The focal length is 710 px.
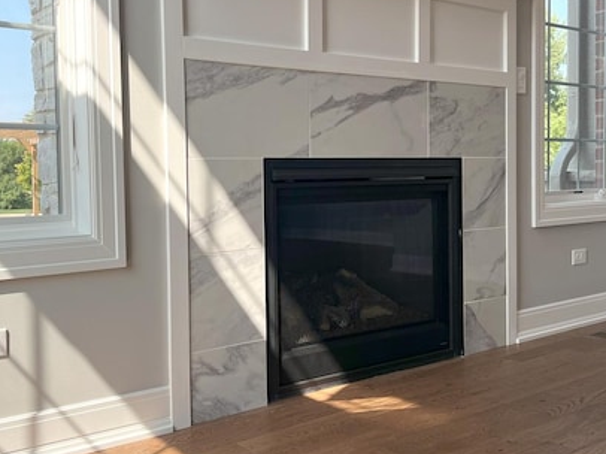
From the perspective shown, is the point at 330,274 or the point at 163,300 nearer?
the point at 163,300

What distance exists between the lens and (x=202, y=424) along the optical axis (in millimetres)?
2731

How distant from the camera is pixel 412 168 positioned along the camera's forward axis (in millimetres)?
3448

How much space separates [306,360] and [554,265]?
1855 mm

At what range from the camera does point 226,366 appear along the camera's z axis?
281 cm

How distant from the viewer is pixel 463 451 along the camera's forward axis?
249 cm

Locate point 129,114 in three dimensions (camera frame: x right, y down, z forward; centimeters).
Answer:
(-63, -41, 252)

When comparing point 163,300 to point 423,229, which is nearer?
point 163,300

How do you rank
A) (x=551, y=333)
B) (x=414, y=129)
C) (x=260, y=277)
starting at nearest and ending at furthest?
(x=260, y=277) < (x=414, y=129) < (x=551, y=333)

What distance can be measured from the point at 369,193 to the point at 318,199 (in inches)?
11.9

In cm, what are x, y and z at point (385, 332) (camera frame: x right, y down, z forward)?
(39, 50, 344)

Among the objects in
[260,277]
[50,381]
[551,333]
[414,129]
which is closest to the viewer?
[50,381]

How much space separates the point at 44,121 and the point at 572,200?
331 centimetres

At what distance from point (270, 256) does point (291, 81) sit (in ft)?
2.40

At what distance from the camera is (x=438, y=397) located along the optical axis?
10.0 ft

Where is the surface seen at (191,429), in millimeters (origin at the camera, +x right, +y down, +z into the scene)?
(-417, 756, 2684)

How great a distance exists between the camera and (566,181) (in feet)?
15.1

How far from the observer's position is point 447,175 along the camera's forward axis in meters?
3.60

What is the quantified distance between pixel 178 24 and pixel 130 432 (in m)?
1.50

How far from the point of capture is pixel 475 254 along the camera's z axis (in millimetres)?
3741

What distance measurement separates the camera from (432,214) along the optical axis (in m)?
3.64

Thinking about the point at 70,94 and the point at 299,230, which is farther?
the point at 299,230

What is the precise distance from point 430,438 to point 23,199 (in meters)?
1.68
